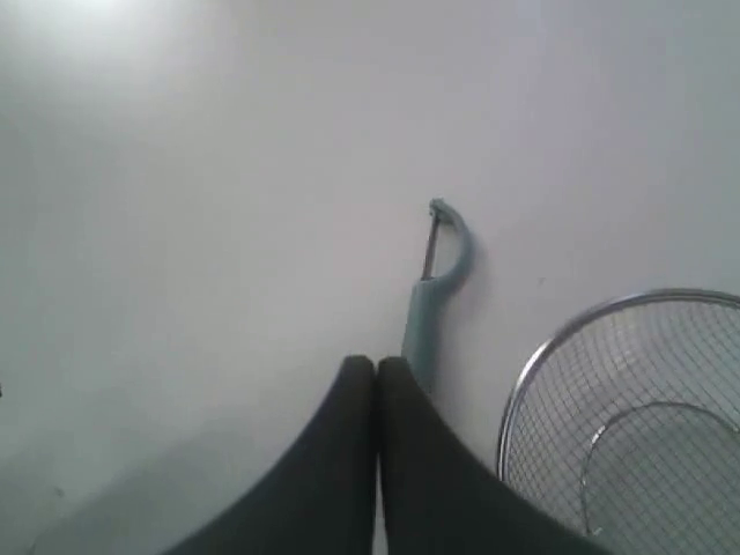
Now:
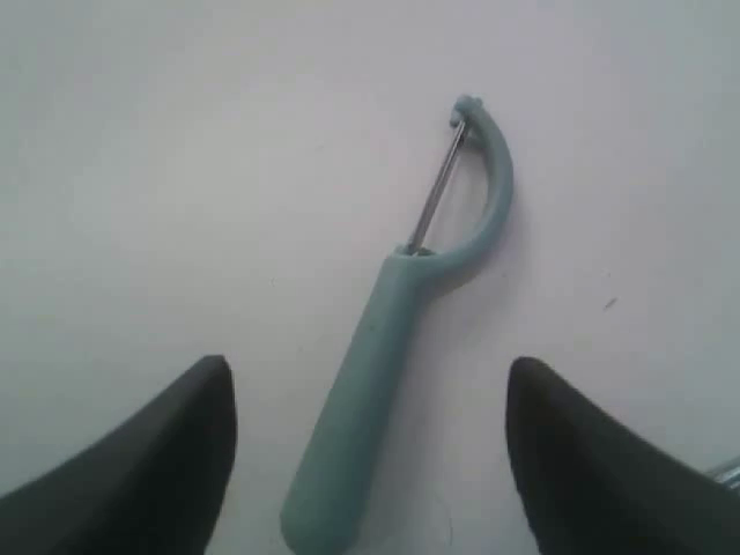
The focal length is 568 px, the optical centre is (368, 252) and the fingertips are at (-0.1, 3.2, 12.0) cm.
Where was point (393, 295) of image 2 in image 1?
[420, 301]
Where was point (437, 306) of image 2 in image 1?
[449, 302]
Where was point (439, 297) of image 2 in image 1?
[450, 297]
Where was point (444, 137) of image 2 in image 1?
[427, 220]
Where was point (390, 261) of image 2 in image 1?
[415, 286]
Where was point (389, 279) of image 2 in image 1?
[415, 294]
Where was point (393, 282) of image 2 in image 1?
[418, 295]
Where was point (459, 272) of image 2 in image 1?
[454, 284]
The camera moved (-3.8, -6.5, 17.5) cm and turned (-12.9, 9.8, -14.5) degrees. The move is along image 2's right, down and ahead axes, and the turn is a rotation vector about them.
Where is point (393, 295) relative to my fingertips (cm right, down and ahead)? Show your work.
Match in image 1: (420, 301)
Lens distortion: small
Corrected for the turn = (420, 301) rotated by (12.9, -9.8, 14.5) degrees = (326, 173)
Parallax in y = 173 - 295 = -122 px
Pixels from centre = 173 - 252 = -79 px
Depth = (focal length * move down - pixels from centre * move ahead) / parallax = (568 * (-6.5) - (-79) * 17.5) / (-122) = (-3692 - (-1382.5)) / (-122) = -2309.5 / (-122) = 18.9 cm
Right of the camera = (x - centre x) * depth / focal length = (393 - 368) * 18.9 / 568 = 0.8 cm
Down from the camera = (y - centre y) * depth / focal length = (295 - 252) * 18.9 / 568 = 1.4 cm
From the fingertips = (right, down, depth) - fingertips = (0.8, 1.4, 18.9) - (-0.1, 3.2, 12.0) = (0.9, -1.8, 6.9) cm
Between the fingers? no
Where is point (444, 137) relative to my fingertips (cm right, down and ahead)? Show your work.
Match in image 1: (427, 220)
Lens distortion: small
Corrected for the turn = (427, 220) rotated by (12.9, -9.8, 14.5) degrees = (354, 93)
Parallax in x = 354 - 444 = -90 px
Pixels from centre = 354 - 368 = -14 px
Depth = (focal length * move right - pixels from centre * move ahead) / parallax = (568 * (-3.8) - (-14) * 17.5) / (-90) = (-2158.4 - (-245)) / (-90) = -1913.4 / (-90) = 21.3 cm
Right of the camera = (x - centre x) * depth / focal length = (444 - 368) * 21.3 / 568 = 2.9 cm
Down from the camera = (y - centre y) * depth / focal length = (137 - 252) * 21.3 / 568 = -4.3 cm
From the fingertips = (right, down, depth) - fingertips = (2.9, -4.3, 21.3) - (-0.1, 3.2, 12.0) = (3.0, -7.5, 9.3) cm
Between the fingers? no
